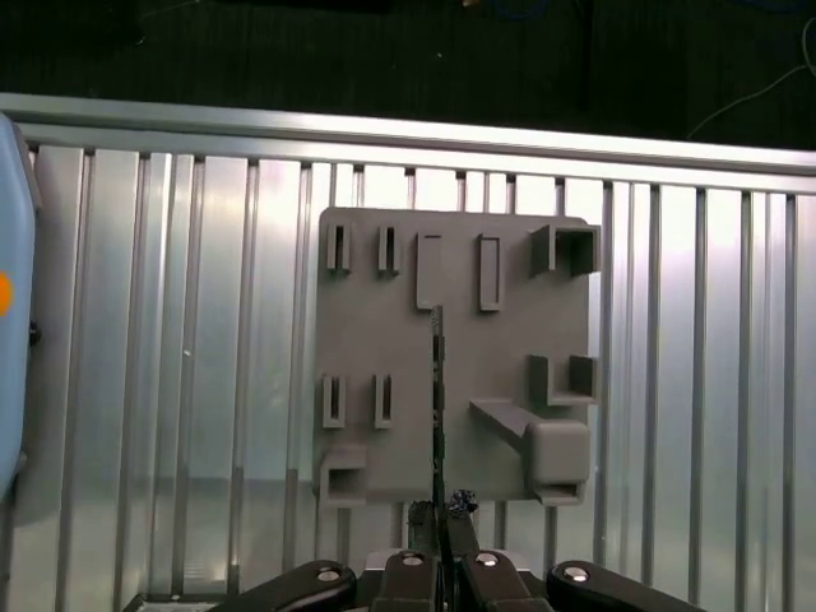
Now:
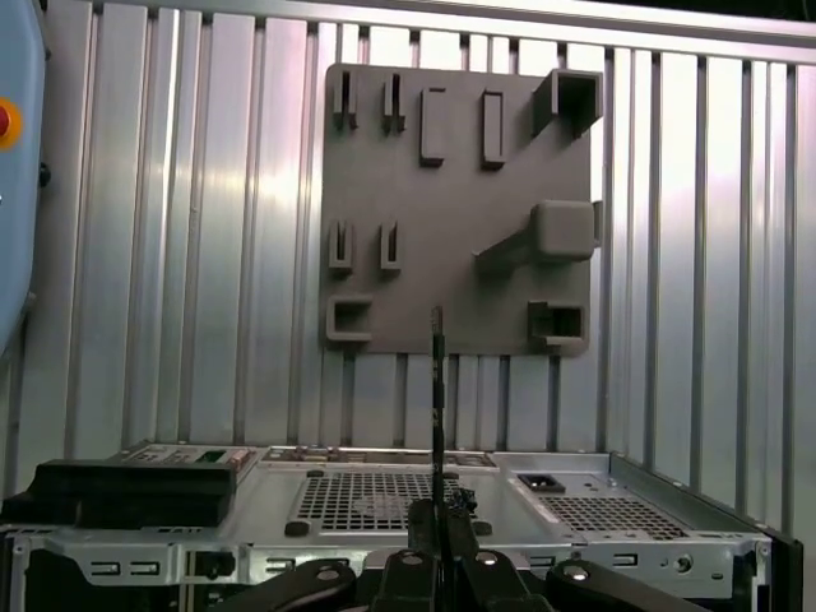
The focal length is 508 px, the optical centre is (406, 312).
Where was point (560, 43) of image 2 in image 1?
[558, 178]
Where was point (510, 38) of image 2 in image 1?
[507, 174]
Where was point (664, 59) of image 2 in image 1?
[663, 191]
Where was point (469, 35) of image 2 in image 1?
[466, 171]
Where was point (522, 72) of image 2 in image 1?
[518, 210]
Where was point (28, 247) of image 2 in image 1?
[17, 417]
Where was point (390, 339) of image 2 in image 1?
[386, 489]
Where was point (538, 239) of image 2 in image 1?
[533, 465]
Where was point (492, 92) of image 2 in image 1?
[489, 237]
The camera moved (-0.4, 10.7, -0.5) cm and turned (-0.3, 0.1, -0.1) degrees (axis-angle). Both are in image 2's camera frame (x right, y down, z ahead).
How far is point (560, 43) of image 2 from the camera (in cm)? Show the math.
Match in image 1: (558, 178)
Lens distortion: small
Corrected for the turn = (558, 178) rotated by (0.3, -0.1, 0.1) degrees = (557, 175)
Disparity in y = 175 - 43 = 132 px
Pixels from centre = 175 - 312 = -137 px
Depth = (focal length * move down - pixels from centre * move ahead) / disparity = (508 * 10.7 - (-137) * (-0.5)) / 132 = (5435.6 - 68.5) / 132 = 5367.1 / 132 = 40.7 cm
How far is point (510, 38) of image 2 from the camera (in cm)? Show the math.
Match in image 1: (507, 174)
Lens distortion: small
Corrected for the turn = (507, 174) rotated by (0.3, -0.1, 0.1) degrees = (506, 171)
Disparity in y = 171 - 38 = 133 px
Pixels from centre = 171 - 312 = -141 px
Depth = (focal length * move down - pixels from centre * move ahead) / disparity = (508 * 10.7 - (-141) * (-0.5)) / 133 = (5435.6 - 70.5) / 133 = 5365.1 / 133 = 40.3 cm
